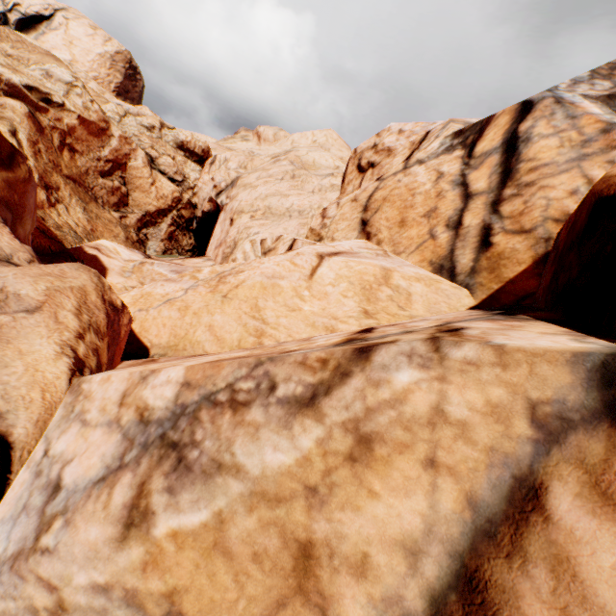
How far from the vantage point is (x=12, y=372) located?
13.9ft

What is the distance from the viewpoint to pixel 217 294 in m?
9.77

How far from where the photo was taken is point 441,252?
31.4 feet

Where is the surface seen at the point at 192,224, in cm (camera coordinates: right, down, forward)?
(-1008, -724, 2678)

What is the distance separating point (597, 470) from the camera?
7.29 feet

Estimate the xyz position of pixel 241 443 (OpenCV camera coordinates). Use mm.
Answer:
(-641, 1296, 2951)

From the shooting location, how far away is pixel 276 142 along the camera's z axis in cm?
3400

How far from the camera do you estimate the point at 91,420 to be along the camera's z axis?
4.02m

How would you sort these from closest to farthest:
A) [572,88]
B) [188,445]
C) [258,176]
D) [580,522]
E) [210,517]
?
[580,522] < [210,517] < [188,445] < [572,88] < [258,176]

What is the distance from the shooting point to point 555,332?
10.4 ft

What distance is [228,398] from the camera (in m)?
3.40

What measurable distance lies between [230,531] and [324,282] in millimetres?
7191

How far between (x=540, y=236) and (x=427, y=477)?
7547 millimetres

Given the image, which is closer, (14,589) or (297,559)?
(297,559)

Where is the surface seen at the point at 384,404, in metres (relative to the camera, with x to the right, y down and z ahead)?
(0.72, 0.91, 2.88)

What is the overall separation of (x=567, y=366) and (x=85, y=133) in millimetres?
24844

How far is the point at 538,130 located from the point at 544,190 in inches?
80.0

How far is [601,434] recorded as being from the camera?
7.46 ft

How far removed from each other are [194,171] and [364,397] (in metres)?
28.7

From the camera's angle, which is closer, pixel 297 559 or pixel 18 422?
pixel 297 559

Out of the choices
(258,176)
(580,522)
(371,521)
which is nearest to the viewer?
(580,522)

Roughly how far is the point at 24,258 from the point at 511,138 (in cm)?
1276

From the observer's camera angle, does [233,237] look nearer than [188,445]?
No
